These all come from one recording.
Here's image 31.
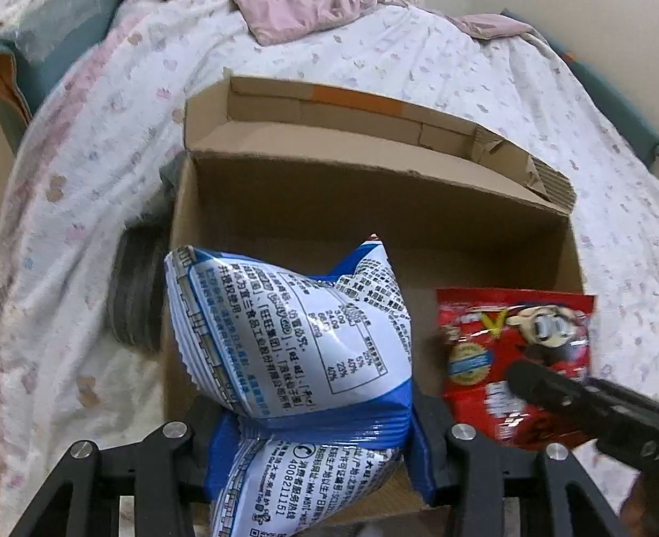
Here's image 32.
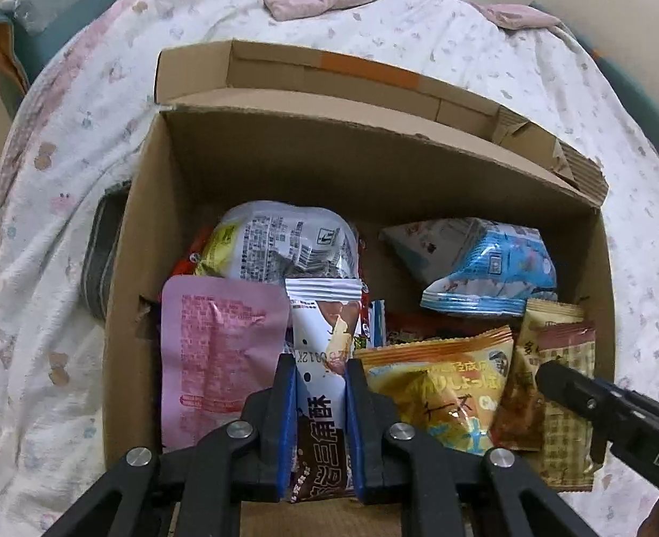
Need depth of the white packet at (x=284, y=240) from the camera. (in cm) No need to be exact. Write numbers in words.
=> sixteen centimetres
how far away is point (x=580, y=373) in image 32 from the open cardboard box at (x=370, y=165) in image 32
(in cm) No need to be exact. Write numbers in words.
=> sixteen centimetres
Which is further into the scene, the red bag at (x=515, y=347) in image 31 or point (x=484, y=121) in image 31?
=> point (x=484, y=121) in image 31
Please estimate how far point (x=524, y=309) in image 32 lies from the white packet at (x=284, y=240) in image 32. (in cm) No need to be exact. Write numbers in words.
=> fifteen centimetres
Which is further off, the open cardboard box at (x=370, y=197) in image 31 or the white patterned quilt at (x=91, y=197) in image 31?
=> the white patterned quilt
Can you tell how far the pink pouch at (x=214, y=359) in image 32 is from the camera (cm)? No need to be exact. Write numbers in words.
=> fourteen centimetres
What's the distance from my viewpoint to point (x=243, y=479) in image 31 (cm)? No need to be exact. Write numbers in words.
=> seven centimetres
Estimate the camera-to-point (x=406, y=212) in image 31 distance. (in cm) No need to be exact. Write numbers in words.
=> twenty-two centimetres
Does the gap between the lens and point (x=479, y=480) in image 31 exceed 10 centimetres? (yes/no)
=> no
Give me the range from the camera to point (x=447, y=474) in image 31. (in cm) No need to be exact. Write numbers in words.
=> six centimetres
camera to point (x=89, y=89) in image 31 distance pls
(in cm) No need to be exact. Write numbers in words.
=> twenty-five centimetres
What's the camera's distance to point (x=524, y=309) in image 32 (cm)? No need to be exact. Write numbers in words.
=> eighteen centimetres
